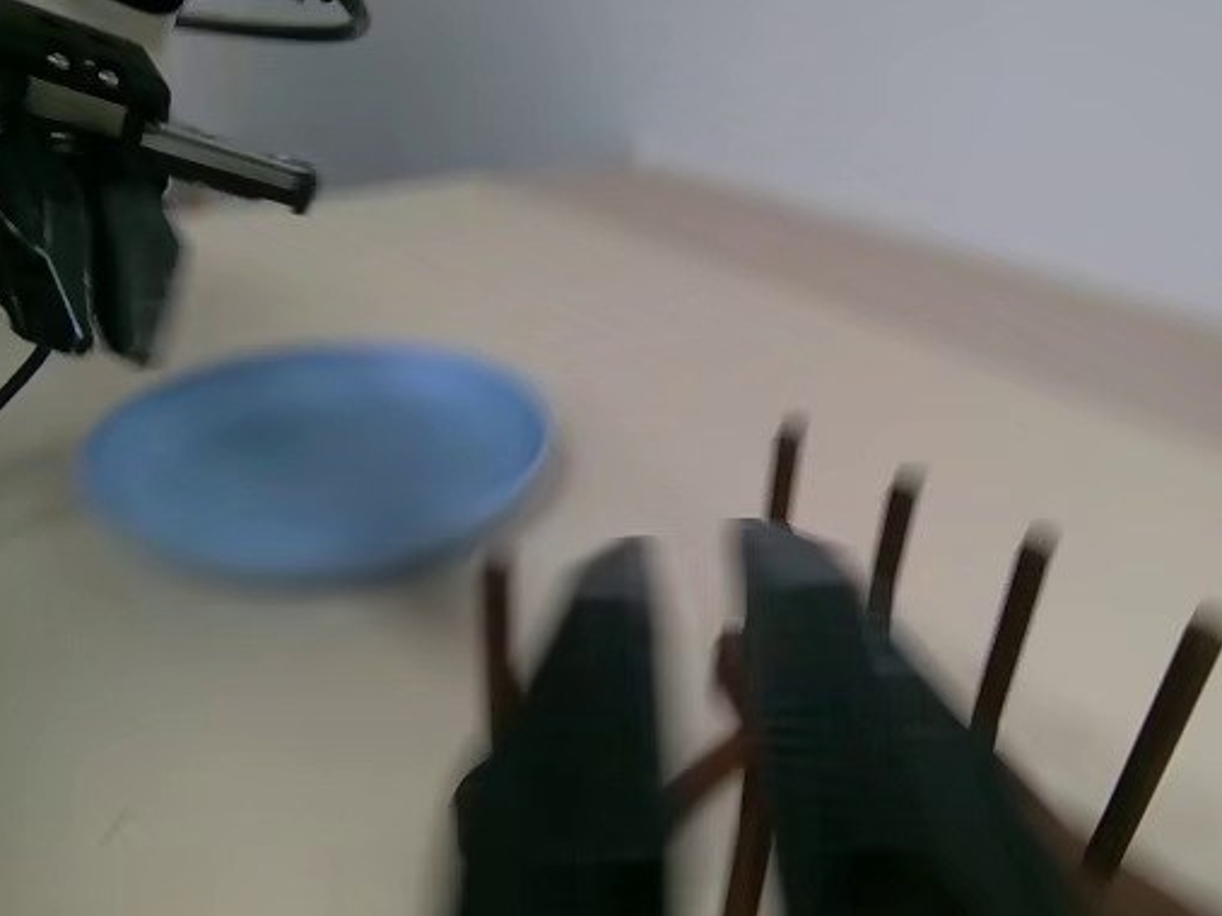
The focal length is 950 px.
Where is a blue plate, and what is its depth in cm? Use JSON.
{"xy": [444, 461], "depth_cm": 43.3}
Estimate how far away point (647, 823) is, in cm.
6.9
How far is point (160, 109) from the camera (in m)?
0.23
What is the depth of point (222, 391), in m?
0.44
